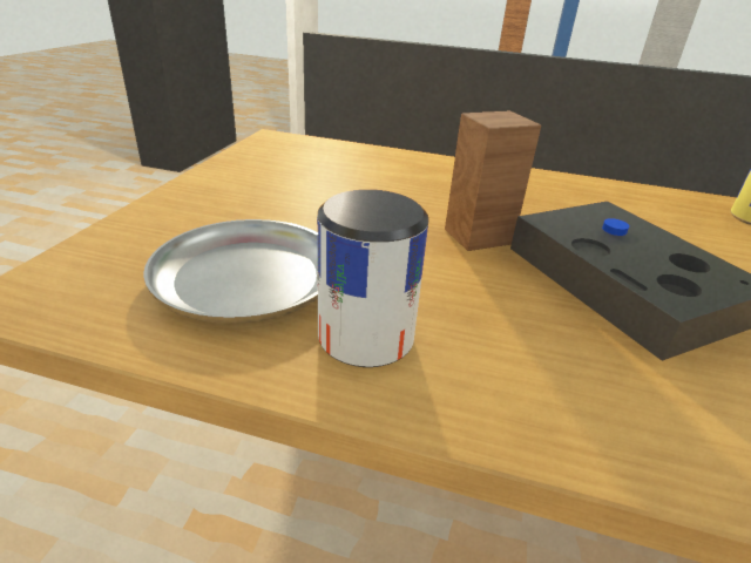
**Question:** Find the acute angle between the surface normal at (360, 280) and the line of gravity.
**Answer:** 90 degrees

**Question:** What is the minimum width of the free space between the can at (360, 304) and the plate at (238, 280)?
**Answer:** 1.4 centimetres

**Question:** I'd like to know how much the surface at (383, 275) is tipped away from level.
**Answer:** 90 degrees

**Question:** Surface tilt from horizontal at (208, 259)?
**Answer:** 0 degrees

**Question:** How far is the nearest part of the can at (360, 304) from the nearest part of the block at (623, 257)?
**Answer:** 16.5 centimetres

